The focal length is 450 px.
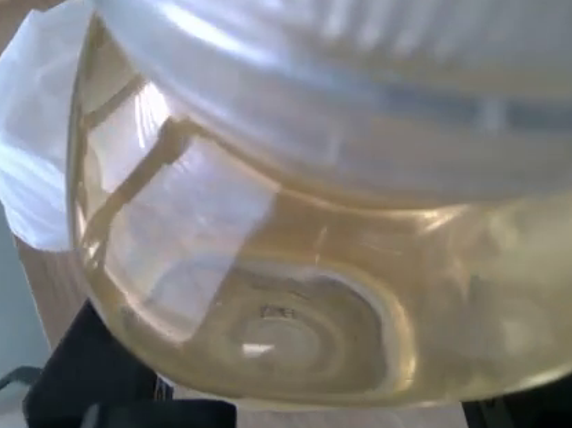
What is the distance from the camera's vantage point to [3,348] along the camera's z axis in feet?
3.647

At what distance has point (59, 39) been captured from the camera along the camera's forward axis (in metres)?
0.357

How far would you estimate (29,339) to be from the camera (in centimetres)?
112.3

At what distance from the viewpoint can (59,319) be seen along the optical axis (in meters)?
0.369

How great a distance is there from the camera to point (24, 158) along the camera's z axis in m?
0.311

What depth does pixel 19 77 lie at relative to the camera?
0.325 m

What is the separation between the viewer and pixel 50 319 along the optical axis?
1.211 feet

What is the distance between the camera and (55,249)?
398 mm

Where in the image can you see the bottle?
(372, 237)
